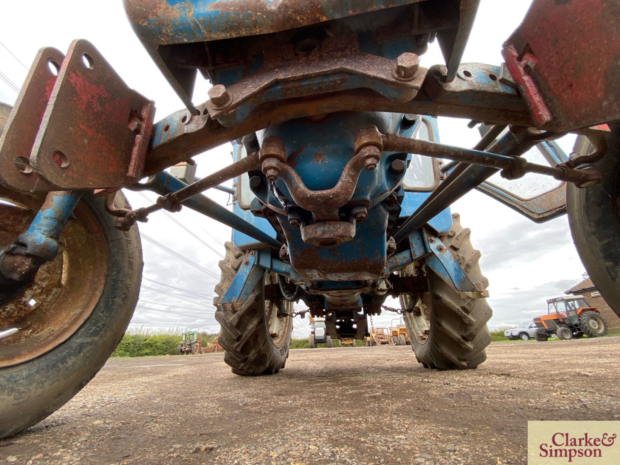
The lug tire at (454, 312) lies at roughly 12.3 feet from the camera.
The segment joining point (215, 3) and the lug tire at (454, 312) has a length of 10.4 feet.
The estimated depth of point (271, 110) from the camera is 6.3 feet.
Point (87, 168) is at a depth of 6.4 feet.
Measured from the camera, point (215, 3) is 5.6 feet away.
